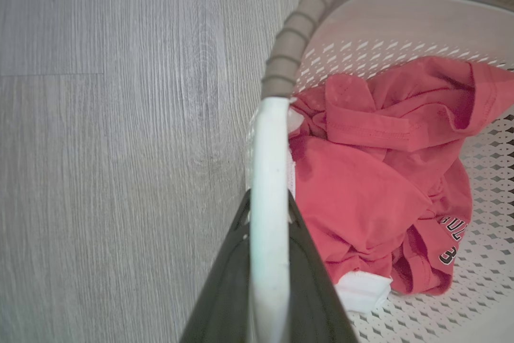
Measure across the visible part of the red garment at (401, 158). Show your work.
True size ≈ 17.7 cm
Opposite edges: (385, 276), (416, 59)
Size in the image = √((416 − 385)² + (276 − 59)²) = 219 px
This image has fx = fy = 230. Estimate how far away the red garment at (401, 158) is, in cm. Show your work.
Distance from the camera = focal length × true size ÷ size in the image = 230 × 17.7 ÷ 219 = 18.6 cm
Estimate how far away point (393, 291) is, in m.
0.204
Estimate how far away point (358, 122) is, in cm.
17.5
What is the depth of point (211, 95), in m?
0.267
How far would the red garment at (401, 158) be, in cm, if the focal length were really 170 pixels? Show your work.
Distance from the camera = focal length × true size ÷ size in the image = 170 × 17.7 ÷ 219 = 13.7 cm
